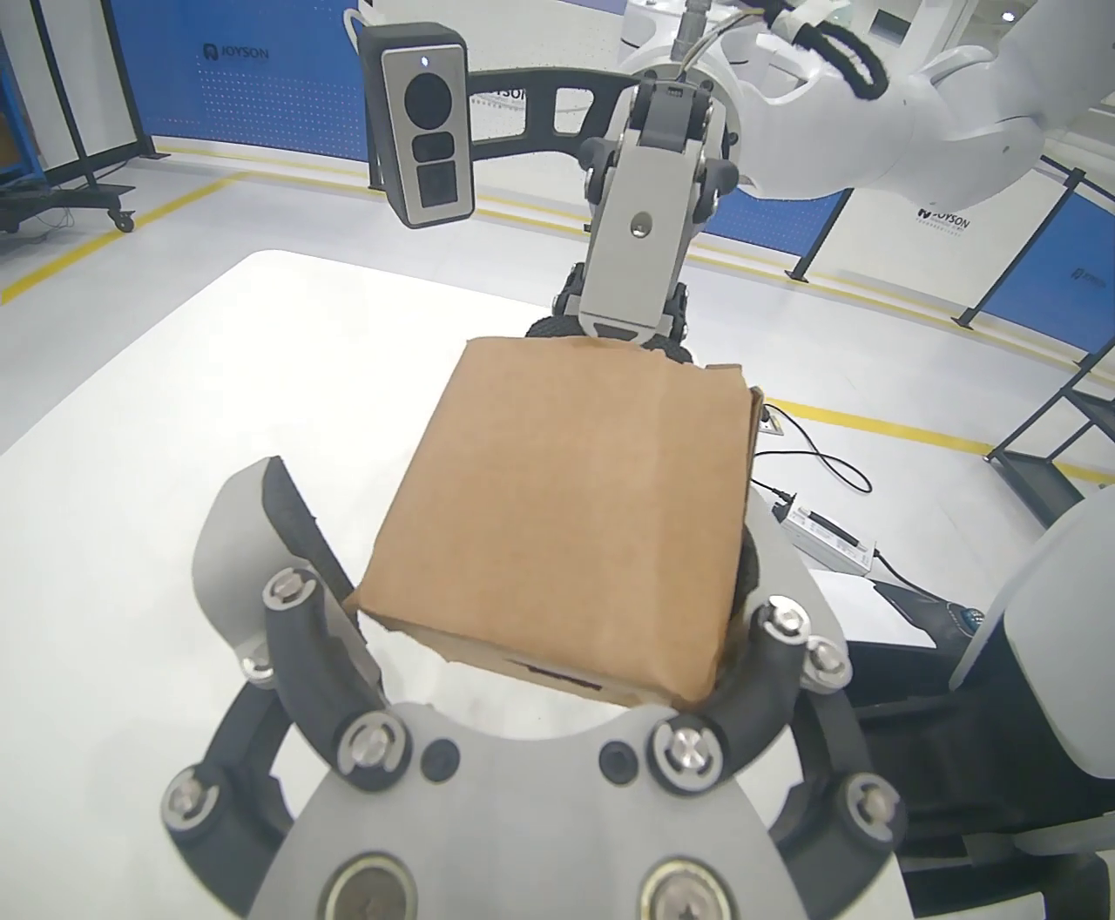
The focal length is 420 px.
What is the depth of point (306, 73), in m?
2.181
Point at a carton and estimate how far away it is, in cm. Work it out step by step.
Position in the image: (566, 524)
Edges: (406, 472), (740, 550)
Span in pixels = √((740 - 406)² + (550 - 472)²) = 343 px
Actual span ≈ 7.5 cm
Distance from the camera = focal length × actual span / span in pixels = 420 × 7.5 / 343 = 9.2 cm
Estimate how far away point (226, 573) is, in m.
0.079
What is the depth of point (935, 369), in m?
2.196
